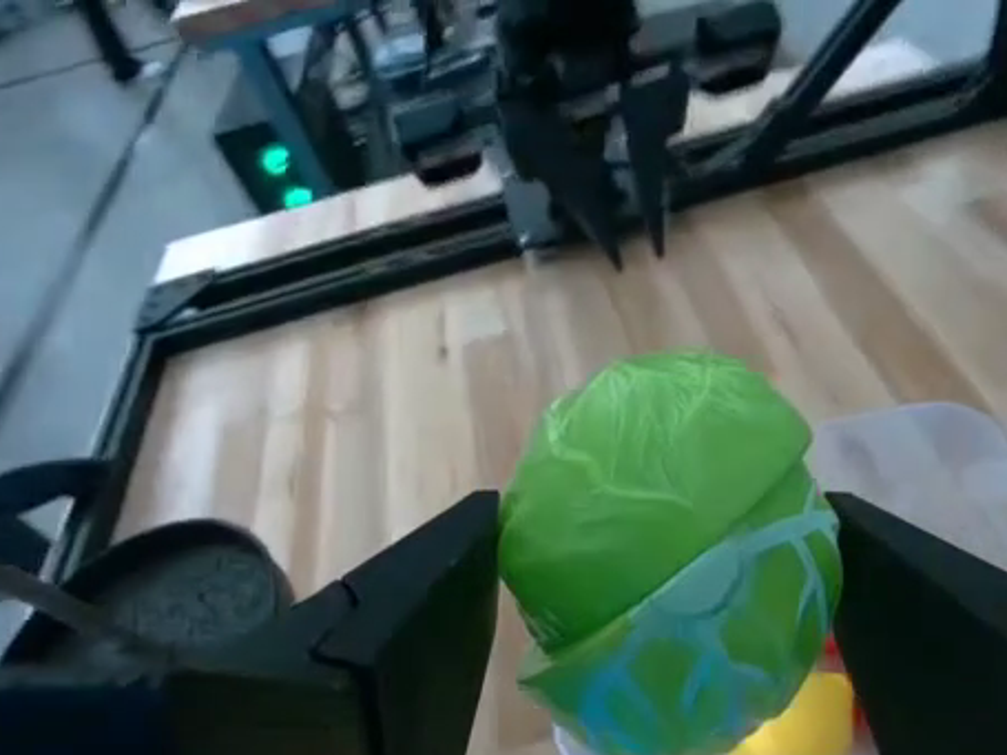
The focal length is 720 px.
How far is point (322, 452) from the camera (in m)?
0.46
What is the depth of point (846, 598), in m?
0.10
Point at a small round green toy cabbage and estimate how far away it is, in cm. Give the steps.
Position in the image: (671, 554)
Edge pixels: (636, 360), (706, 754)
Size in pixels = sqrt((706 - 636)**2 + (754 - 360)**2) = 400 px
Real size ~ 5.1 cm
Depth = focal length * real size / size in pixels = 720 * 5.1 / 400 = 9.2 cm
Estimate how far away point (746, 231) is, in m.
0.54
